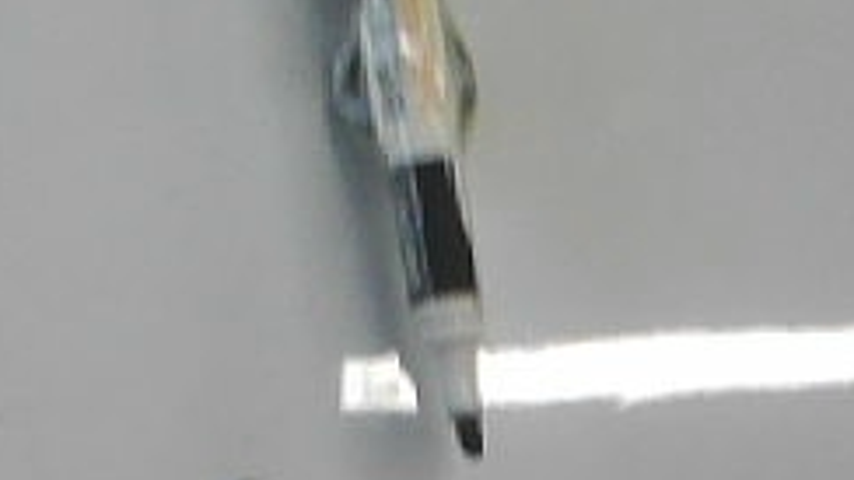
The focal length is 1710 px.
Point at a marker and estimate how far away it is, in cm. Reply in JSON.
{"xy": [404, 89], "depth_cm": 34.9}
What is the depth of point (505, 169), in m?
0.369
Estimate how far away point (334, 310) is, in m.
0.366
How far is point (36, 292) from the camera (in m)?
0.369
